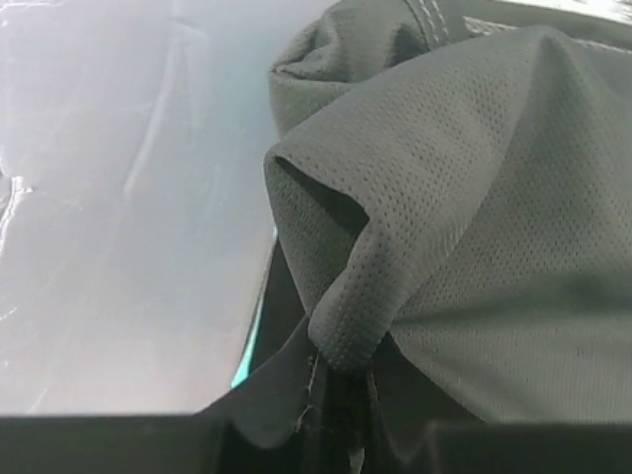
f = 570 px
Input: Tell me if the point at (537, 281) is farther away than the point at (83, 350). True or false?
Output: false
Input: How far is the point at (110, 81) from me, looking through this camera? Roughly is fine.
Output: about 9 in
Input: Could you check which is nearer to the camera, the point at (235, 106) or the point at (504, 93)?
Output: the point at (504, 93)
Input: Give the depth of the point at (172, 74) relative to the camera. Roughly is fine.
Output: about 10 in
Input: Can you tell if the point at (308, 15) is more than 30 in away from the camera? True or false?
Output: false
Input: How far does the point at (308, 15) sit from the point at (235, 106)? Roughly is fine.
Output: about 3 in
